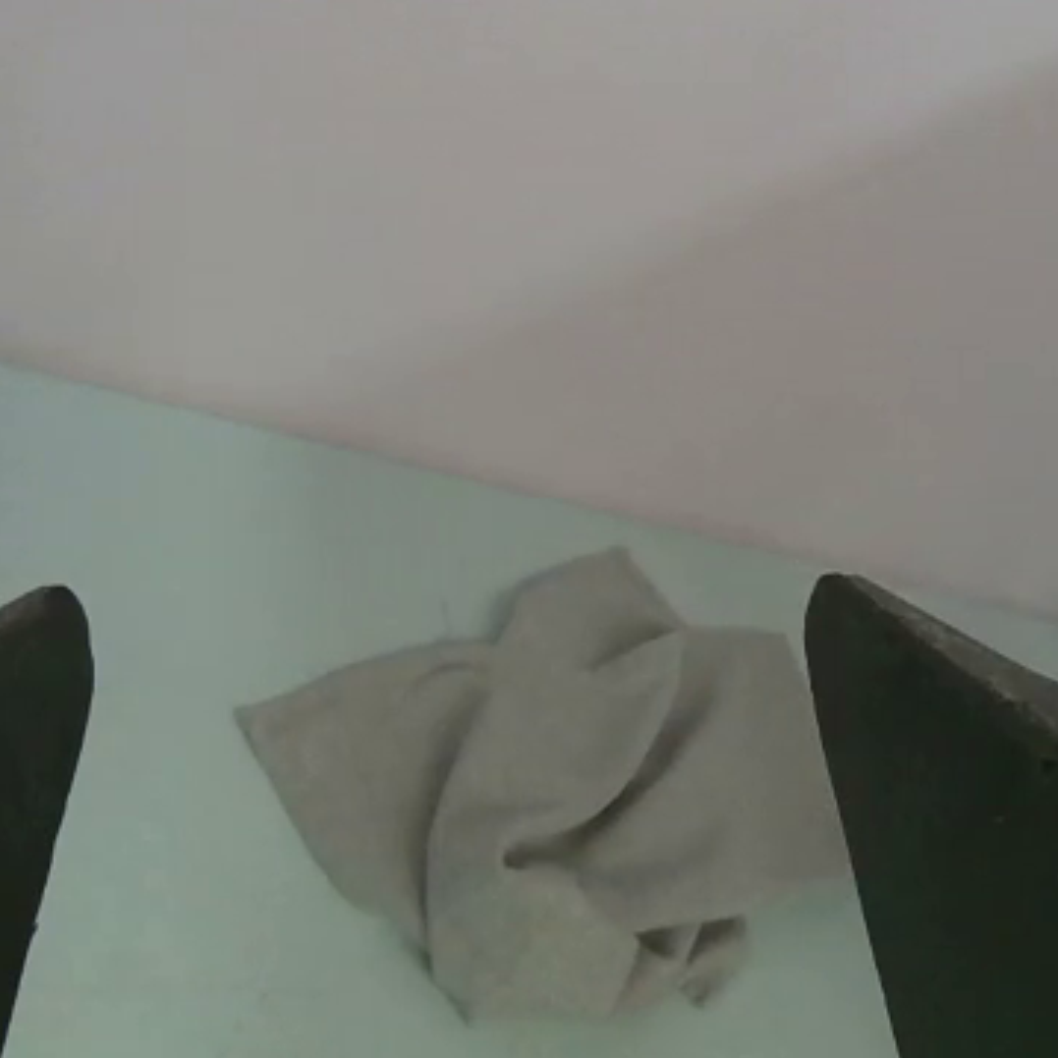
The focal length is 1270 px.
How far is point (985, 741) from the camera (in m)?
0.100
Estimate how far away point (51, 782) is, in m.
0.143
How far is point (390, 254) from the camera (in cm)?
79.0
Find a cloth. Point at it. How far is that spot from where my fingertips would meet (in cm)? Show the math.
Where the fingertips would meet: pixel (438, 607), depth ~ 14.9 cm
Cloth: pixel (552, 788), depth ~ 72.4 cm
Forward = object depth - fingertip depth = 72.4 - 14.9 = 57.5 cm
Right of the fingertips ~ 5.9 cm
Down from the fingertips ~ 17.2 cm
Distance = sqrt(forward**2 + right**2 + down**2) = sqrt(57.5**2 + 5.9**2 + 17.2**2) = 60.3 cm
